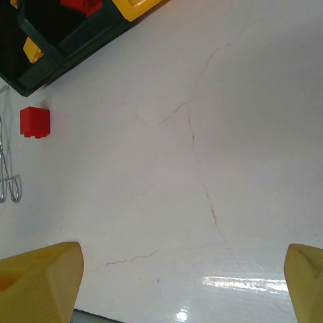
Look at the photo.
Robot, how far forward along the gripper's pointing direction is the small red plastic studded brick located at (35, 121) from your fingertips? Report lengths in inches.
12.2
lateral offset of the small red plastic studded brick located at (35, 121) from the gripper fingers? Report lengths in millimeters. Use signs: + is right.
-224
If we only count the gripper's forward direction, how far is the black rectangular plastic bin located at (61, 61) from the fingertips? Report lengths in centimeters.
28.4
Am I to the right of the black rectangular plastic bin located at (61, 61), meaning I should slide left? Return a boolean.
True
